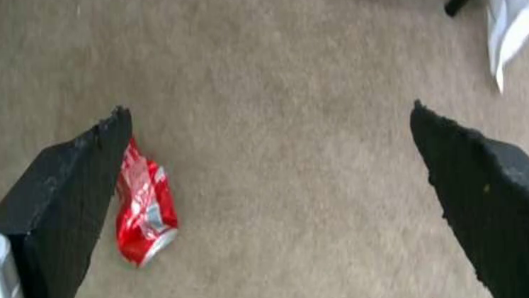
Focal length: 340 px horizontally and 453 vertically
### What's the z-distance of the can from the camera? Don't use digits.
forty-one centimetres

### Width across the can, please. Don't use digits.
six centimetres

